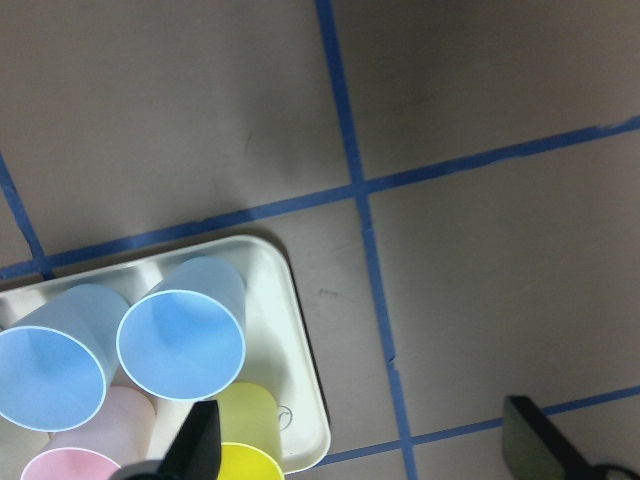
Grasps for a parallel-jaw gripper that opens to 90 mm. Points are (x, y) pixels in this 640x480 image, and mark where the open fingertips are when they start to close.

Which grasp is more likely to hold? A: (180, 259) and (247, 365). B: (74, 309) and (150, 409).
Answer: A

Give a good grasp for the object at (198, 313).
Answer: [[137, 283], [257, 327]]

